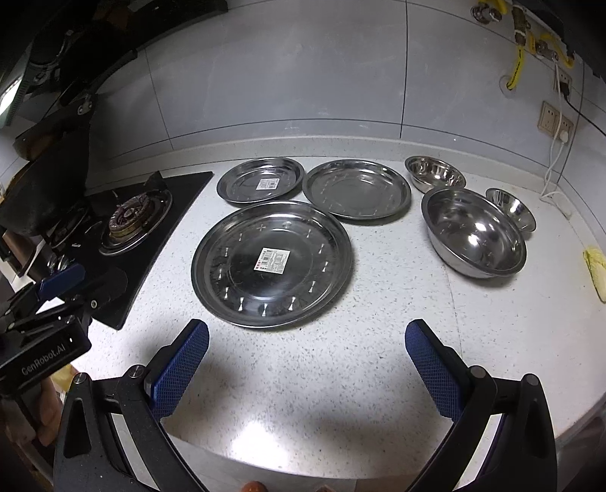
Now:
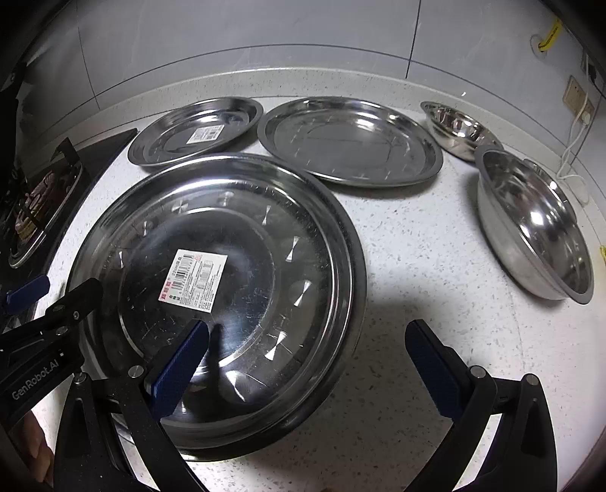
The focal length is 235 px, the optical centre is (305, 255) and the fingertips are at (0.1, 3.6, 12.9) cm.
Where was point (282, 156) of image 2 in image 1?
[316, 203]
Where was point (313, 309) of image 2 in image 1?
[329, 272]
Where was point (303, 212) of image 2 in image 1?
[327, 232]
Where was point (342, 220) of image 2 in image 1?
[345, 237]
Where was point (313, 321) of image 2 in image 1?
[329, 277]
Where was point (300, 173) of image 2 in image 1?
[325, 213]
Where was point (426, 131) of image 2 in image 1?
[407, 179]
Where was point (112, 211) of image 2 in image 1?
[218, 227]
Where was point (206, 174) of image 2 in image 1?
[275, 211]
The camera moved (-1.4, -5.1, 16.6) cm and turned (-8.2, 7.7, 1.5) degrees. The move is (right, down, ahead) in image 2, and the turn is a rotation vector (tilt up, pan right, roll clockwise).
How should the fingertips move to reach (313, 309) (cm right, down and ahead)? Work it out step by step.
In image 1: (329, 272)
Lens distortion: small
Corrected for the turn = (329, 272) rotated by (8.2, -7.7, -1.5) degrees = (297, 238)
Disparity in y = 238 - 309 = -71 px
Pixels from centre = 238 - 255 = -17 px
Depth = (focal length * move down - pixels from centre * move ahead) / disparity = (235 * (-5.1) - (-17) * 16.6) / (-71) = (-1198.5 - (-282.2)) / (-71) = -916.3 / (-71) = 12.9 cm
Right of the camera = (x - centre x) * depth / focal length = (313 - 305) * 12.9 / 235 = 0.4 cm
Down from the camera = (y - centre y) * depth / focal length = (309 - 255) * 12.9 / 235 = 3.0 cm
From the fingertips = (right, down, depth) - fingertips = (0.4, 3.0, 12.9) - (0.1, 3.6, 12.9) = (0.3, -0.6, 0.0) cm
Would closing now pinch that exact spot? yes
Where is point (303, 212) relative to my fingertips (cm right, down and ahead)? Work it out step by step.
In image 1: (327, 232)
Lens distortion: small
Corrected for the turn = (327, 232) rotated by (8.2, -7.7, -1.5) degrees = (294, 197)
Disparity in y = 197 - 212 = -15 px
Pixels from centre = 197 - 255 = -58 px
Depth = (focal length * move down - pixels from centre * move ahead) / disparity = (235 * (-5.1) - (-58) * 16.6) / (-15) = (-1198.5 - (-962.8)) / (-15) = -235.7 / (-15) = 15.7 cm
Right of the camera = (x - centre x) * depth / focal length = (303 - 305) * 15.7 / 235 = -0.1 cm
Down from the camera = (y - centre y) * depth / focal length = (212 - 255) * 15.7 / 235 = -2.9 cm
From the fingertips = (right, down, depth) - fingertips = (-0.1, -2.9, 15.7) - (0.1, 3.6, 12.9) = (-0.2, -6.5, 2.8) cm
Would closing now pinch that exact spot? no
